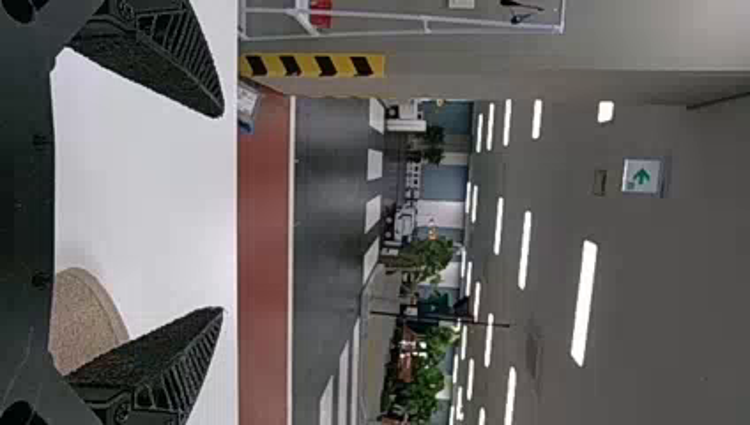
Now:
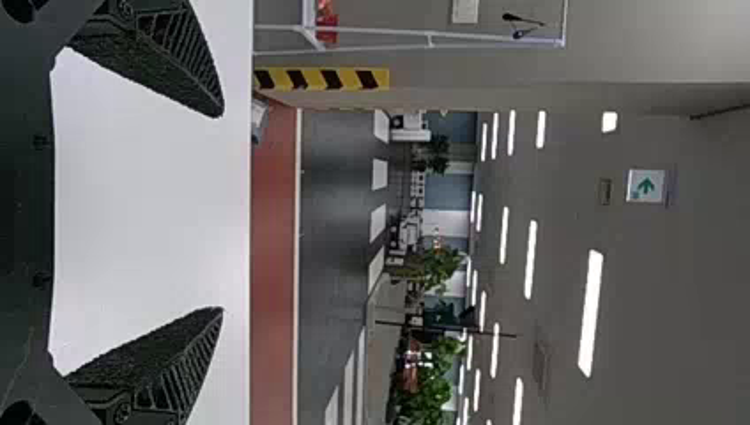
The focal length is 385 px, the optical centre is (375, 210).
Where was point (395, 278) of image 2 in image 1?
[390, 269]
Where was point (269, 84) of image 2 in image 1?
[262, 70]
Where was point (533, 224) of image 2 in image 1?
[528, 215]
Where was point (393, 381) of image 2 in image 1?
[388, 371]
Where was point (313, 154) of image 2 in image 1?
[308, 144]
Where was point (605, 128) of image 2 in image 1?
[601, 118]
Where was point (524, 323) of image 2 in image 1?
[518, 313]
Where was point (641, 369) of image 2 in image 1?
[633, 358]
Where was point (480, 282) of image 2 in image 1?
[474, 273]
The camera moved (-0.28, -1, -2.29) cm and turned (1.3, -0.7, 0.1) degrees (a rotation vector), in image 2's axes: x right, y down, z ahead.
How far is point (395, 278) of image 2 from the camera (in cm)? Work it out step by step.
In image 1: (390, 269)
Lens distortion: small
Corrected for the turn = (390, 269) rotated by (-1.3, 0.7, -0.1) degrees = (395, 278)
Parallax in x = 395 − 395 = 0 px, too small to triangulate
Depth ≈ 878.3 cm
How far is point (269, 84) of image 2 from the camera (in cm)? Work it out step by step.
In image 1: (262, 70)
Lens distortion: small
Corrected for the turn = (262, 70) rotated by (-1.3, 0.7, -0.1) degrees = (268, 80)
Parallax in y = 80 − 84 = -4 px, too small to triangulate
Depth ≈ 208.2 cm
